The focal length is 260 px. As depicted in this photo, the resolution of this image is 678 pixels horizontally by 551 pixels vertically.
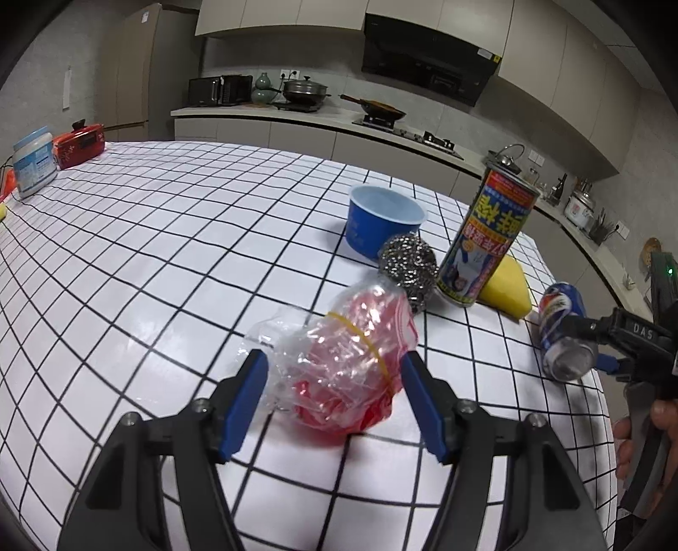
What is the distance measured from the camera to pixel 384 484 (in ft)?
0.366

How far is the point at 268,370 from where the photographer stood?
0.378 feet

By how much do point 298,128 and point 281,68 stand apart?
837 millimetres

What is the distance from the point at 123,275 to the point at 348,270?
21.1cm

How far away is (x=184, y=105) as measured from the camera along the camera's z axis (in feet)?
4.913

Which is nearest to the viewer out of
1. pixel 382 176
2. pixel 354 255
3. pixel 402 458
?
pixel 402 458

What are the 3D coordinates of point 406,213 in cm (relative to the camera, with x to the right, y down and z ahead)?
(8.2, -8.3, 26.7)

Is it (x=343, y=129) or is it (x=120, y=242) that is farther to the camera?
(x=343, y=129)

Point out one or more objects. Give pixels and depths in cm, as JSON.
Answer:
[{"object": "kitchen counter", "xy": [307, 119], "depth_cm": 135.1}, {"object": "blue cup", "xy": [384, 221], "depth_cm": 22.7}, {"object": "steel scourer", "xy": [409, 263], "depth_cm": 19.6}, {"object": "yellow sponge", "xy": [509, 288], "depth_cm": 23.2}, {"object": "table", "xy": [148, 237], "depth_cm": 22.0}, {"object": "crumpled plastic bag", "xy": [339, 365], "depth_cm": 10.8}]

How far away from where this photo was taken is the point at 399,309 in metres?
0.127

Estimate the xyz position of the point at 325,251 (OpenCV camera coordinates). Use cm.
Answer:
(-0.6, -3.6, 25.2)

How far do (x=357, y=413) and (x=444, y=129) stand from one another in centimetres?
216.8

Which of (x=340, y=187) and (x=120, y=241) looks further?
(x=340, y=187)

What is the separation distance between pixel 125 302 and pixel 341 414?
7.25 inches

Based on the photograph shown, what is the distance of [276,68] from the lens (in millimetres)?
1517

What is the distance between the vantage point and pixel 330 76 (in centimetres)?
151.7

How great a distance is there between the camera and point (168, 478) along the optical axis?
0.090 meters

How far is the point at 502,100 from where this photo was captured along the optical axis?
1.258 meters
